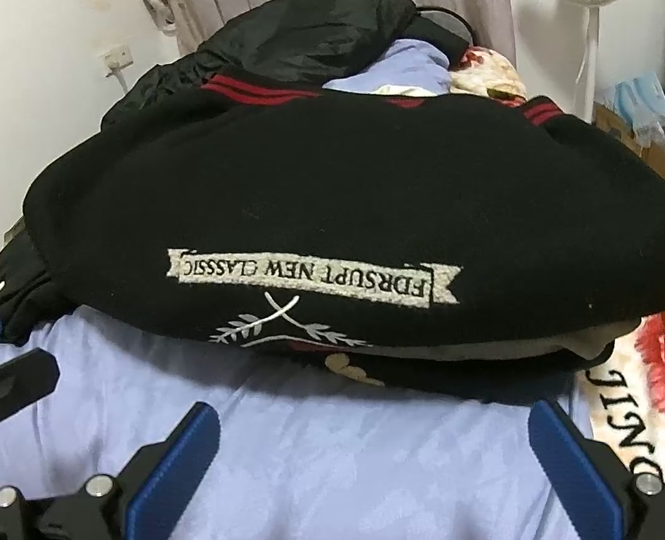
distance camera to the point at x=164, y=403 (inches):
11.8
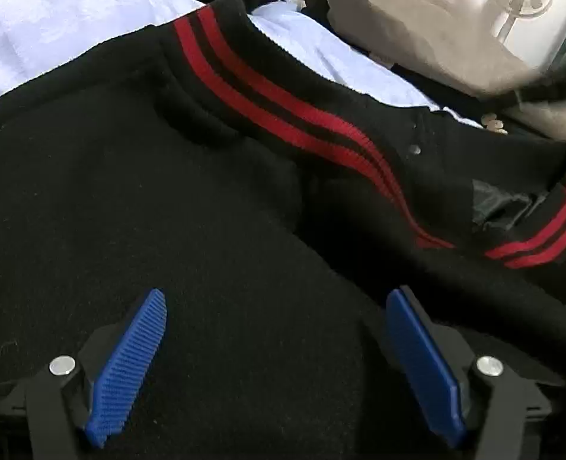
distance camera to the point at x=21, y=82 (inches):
6.5
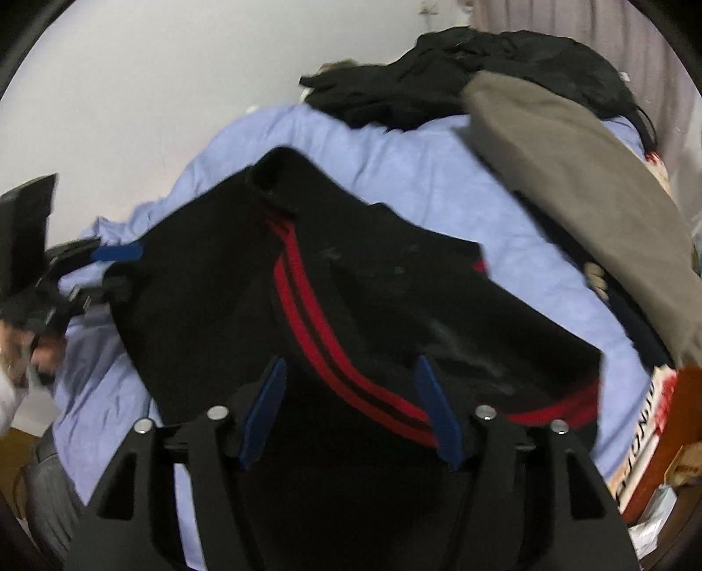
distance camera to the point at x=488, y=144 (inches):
10.8
